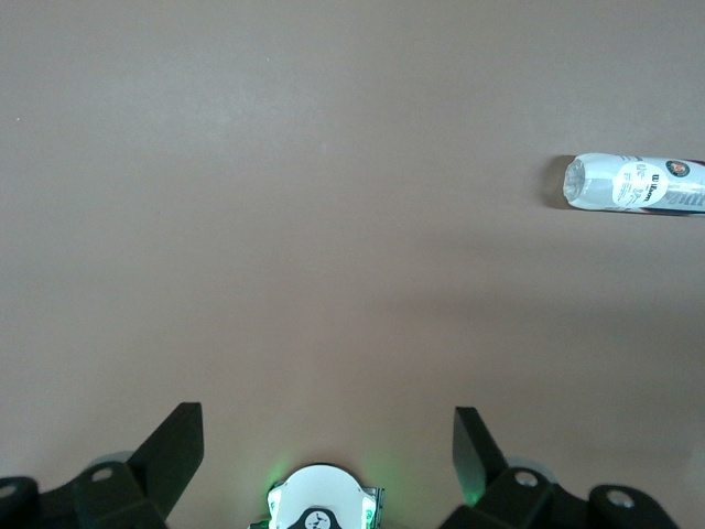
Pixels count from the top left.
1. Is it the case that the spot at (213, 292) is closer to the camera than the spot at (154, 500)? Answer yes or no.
no
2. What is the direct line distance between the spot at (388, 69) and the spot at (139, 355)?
58.6 cm
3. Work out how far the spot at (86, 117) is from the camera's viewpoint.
60.7 cm
